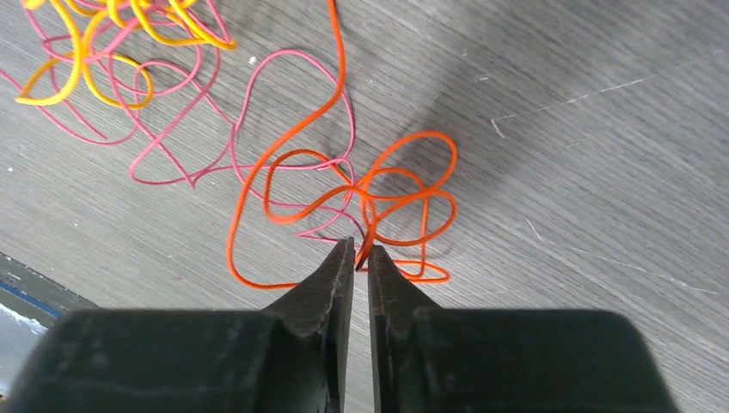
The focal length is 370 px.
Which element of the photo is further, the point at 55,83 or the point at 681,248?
the point at 55,83

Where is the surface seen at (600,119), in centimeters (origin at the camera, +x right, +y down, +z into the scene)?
(7.7, -2.9, 12.1)

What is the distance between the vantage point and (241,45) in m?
0.143

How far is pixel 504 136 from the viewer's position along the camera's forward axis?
13.3cm

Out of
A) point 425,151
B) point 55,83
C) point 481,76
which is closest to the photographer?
point 481,76

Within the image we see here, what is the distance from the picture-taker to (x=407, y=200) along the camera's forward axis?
161 millimetres

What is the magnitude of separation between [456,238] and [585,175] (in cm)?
5.7

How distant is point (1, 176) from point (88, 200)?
7.2 centimetres

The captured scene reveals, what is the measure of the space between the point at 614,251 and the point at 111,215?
278 millimetres

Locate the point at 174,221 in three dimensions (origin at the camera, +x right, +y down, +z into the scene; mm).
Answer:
(-115, 8, 221)

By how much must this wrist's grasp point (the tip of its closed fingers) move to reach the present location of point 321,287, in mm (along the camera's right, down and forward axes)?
(-8, 4, -54)

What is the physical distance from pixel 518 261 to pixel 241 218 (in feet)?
0.465

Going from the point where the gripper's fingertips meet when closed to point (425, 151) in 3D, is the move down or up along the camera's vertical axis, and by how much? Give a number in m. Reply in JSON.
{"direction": "up", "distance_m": 0.039}

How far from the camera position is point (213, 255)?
229 mm

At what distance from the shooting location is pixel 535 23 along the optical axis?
11.1cm

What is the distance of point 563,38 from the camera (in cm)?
11.1

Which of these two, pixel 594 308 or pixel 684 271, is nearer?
pixel 684 271

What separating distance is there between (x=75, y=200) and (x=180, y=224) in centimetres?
8.2

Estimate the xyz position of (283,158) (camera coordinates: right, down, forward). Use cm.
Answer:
(-3.6, -2.1, 16.3)

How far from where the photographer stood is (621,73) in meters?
0.112

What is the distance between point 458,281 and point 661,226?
3.30 inches

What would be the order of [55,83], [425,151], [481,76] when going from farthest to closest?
[55,83] → [425,151] → [481,76]

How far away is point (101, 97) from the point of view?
0.171m

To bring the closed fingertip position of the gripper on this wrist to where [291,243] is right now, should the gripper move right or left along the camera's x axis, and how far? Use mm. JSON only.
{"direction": "left", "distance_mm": 37}

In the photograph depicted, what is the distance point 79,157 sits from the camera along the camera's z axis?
21.2cm

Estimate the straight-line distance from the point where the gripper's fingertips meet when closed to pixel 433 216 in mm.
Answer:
37

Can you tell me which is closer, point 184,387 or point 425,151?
point 184,387
